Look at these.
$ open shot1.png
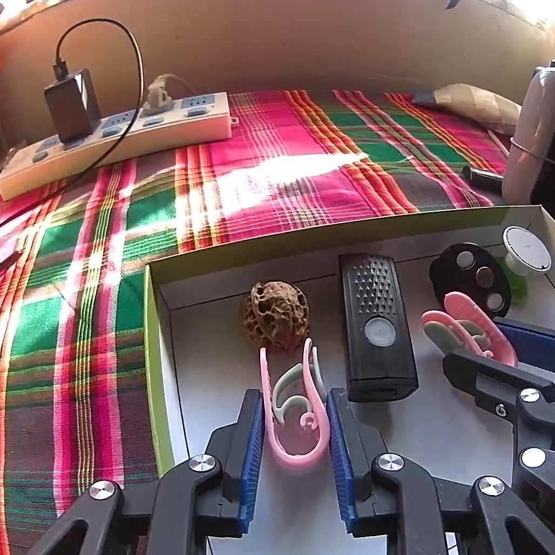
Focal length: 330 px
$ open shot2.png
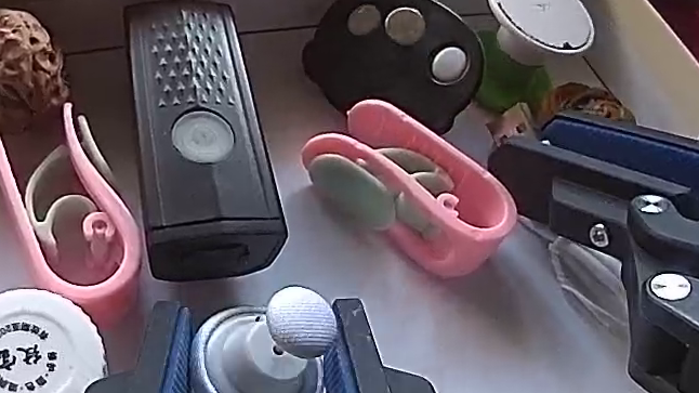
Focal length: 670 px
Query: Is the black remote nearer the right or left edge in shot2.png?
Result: Left.
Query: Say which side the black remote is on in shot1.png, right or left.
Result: Right.
